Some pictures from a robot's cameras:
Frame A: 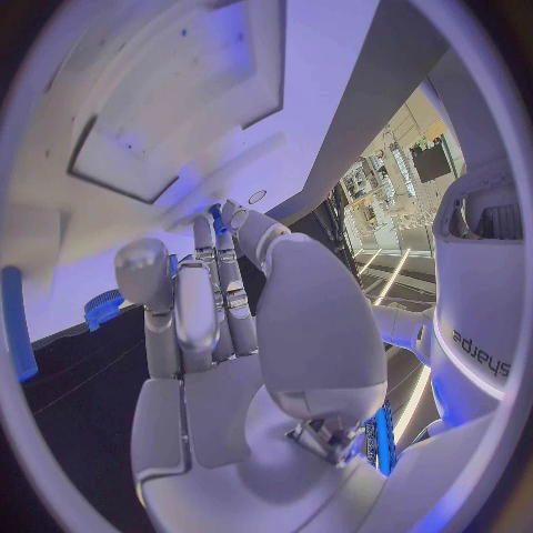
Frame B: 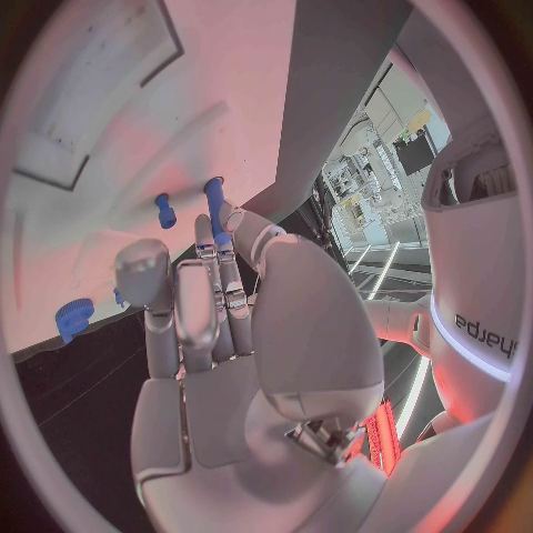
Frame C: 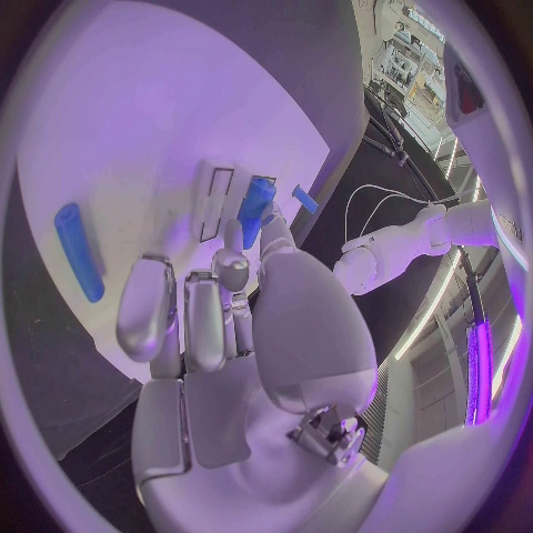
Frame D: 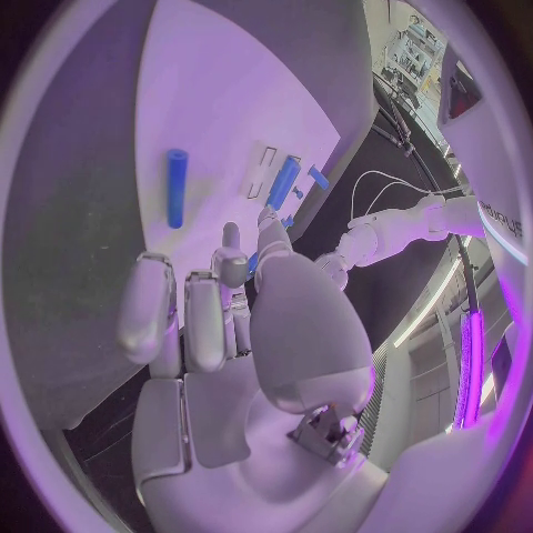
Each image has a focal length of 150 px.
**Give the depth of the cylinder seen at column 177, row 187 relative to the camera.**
About 8.9 centimeters.

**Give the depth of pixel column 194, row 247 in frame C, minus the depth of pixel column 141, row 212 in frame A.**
6.3 centimeters.

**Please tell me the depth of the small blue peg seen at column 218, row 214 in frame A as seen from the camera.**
About 12.8 centimeters.

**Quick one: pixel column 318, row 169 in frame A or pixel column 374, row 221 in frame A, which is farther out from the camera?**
Pixel column 374, row 221 in frame A.

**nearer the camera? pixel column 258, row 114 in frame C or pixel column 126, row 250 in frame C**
Pixel column 126, row 250 in frame C.

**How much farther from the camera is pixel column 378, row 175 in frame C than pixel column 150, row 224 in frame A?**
40.2 centimeters.

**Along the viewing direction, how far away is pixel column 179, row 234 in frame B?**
About 18.0 centimeters.

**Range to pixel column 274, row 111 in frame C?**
About 10.9 centimeters.

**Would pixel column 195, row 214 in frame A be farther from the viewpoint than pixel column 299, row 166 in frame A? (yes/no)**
No.

